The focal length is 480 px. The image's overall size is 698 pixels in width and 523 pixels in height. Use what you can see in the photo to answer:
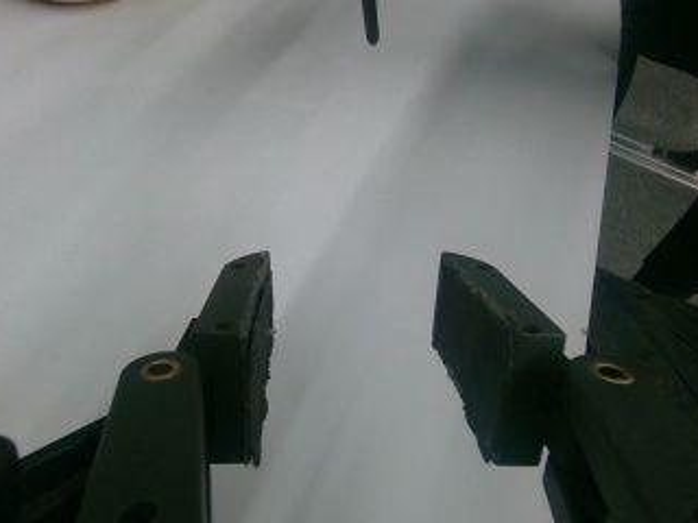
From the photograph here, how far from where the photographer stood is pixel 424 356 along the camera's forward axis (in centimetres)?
19.5

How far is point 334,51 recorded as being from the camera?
11.01 inches

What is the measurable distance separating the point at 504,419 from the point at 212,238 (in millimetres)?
153

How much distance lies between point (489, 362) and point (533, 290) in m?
0.152

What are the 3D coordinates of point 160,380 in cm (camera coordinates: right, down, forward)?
(-2.7, 1.7, 6.6)

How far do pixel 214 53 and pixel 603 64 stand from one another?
9.94 inches

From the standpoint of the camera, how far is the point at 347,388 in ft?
0.594

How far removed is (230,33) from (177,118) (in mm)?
75

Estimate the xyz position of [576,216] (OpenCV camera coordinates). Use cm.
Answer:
(11.6, -2.3, 25.1)

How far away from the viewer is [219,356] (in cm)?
7.3

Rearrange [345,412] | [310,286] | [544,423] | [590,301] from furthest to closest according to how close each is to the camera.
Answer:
[590,301] > [310,286] > [345,412] > [544,423]

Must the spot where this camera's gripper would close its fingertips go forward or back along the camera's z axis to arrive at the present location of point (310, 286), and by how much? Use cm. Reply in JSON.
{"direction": "forward", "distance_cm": 8.6}

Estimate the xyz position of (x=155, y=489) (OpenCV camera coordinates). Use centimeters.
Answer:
(-2.1, 2.4, 4.9)

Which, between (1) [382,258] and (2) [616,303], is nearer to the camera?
(1) [382,258]

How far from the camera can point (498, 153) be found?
0.263 metres

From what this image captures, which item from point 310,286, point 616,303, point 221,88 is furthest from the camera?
point 616,303

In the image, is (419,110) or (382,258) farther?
(419,110)

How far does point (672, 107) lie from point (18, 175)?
4.428 ft

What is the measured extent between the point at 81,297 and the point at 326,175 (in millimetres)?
121

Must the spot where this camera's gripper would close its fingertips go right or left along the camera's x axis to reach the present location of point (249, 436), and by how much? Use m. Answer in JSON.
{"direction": "left", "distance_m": 0.017}

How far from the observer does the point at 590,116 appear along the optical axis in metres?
0.295

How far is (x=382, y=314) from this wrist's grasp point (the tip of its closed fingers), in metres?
0.088

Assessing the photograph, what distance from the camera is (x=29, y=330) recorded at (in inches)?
6.54

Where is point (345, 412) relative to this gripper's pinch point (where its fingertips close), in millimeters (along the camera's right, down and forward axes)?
(-3, 49, 62)

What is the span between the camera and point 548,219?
0.805ft

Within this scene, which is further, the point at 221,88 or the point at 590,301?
the point at 221,88

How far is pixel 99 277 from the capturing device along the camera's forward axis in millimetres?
182
